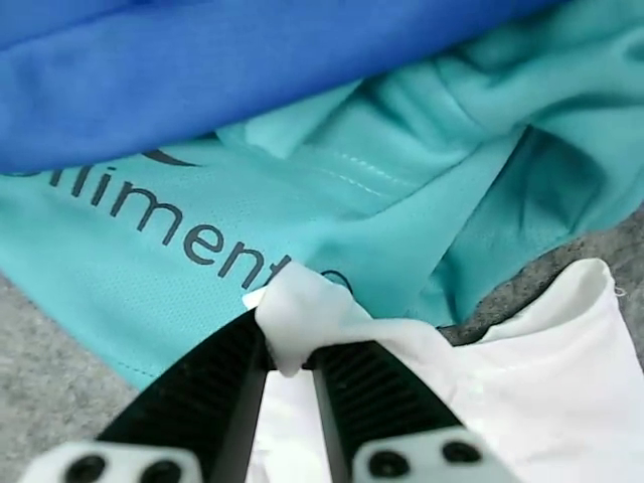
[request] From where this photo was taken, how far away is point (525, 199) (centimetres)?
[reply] 11.7 centimetres.
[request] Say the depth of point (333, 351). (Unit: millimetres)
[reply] 112 millimetres.
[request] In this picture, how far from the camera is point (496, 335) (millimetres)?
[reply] 145 millimetres.
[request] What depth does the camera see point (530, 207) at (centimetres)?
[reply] 11.6 centimetres.
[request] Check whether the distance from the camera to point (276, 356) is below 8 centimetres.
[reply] Nope.
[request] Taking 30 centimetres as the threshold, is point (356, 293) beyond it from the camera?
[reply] Nope.
